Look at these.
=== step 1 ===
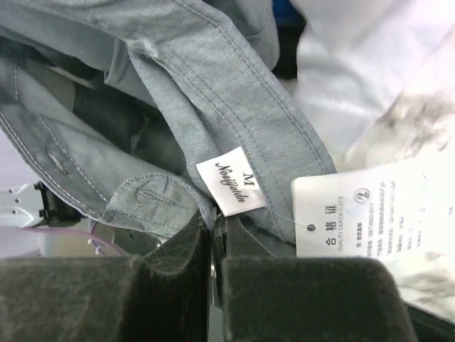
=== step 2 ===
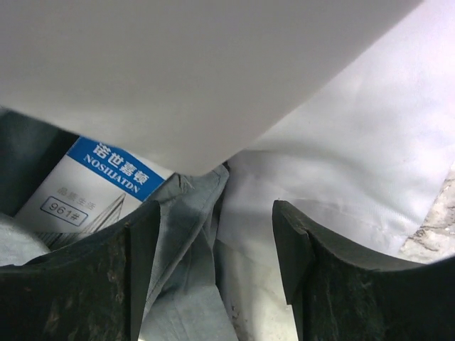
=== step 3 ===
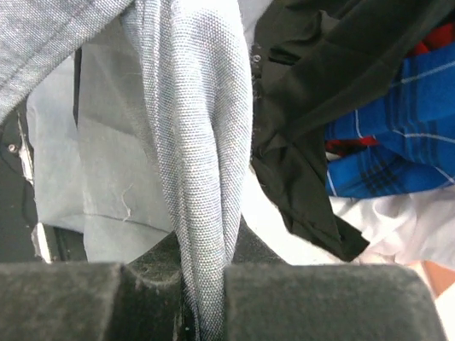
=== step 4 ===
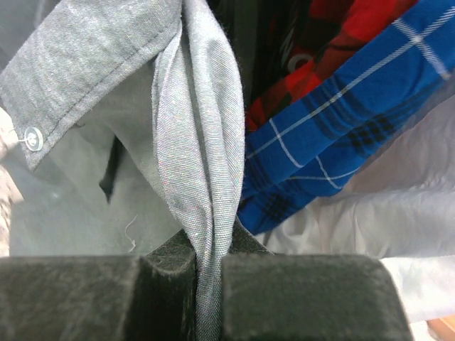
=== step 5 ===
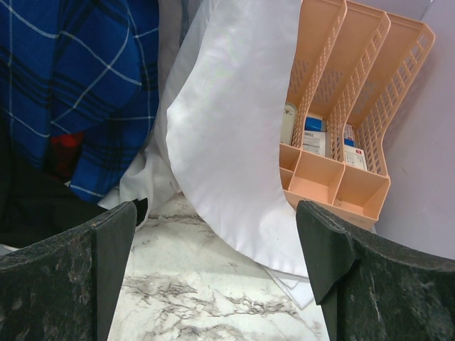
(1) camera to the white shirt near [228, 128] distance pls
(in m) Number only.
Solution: 0.266
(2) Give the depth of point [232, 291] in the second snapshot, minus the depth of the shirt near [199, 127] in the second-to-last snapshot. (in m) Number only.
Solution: 0.102
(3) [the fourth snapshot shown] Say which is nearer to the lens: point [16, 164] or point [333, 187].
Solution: point [333, 187]
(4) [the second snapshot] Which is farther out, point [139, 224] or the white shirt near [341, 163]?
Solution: white shirt near [341, 163]
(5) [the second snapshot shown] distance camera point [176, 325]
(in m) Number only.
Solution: 0.161
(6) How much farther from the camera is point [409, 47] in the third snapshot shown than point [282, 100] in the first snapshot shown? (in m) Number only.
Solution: 0.130
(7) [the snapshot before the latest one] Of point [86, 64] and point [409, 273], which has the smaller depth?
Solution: point [86, 64]
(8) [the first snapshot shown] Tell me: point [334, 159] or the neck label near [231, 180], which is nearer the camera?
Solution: neck label near [231, 180]
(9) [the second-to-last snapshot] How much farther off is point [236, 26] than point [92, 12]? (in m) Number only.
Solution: 0.078
